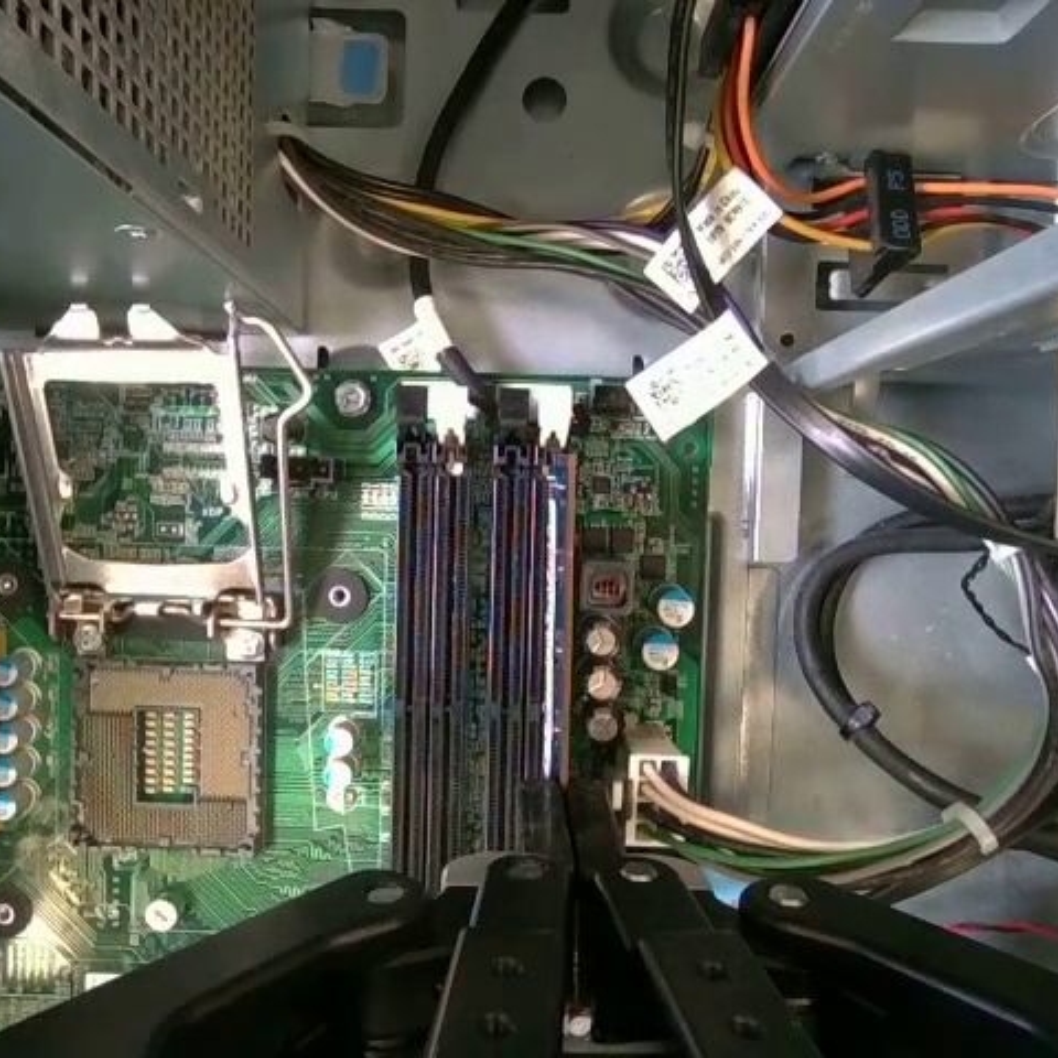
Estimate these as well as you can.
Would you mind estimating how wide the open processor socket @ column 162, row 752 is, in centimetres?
4.0 centimetres

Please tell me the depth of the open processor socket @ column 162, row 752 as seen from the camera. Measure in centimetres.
19.4 centimetres

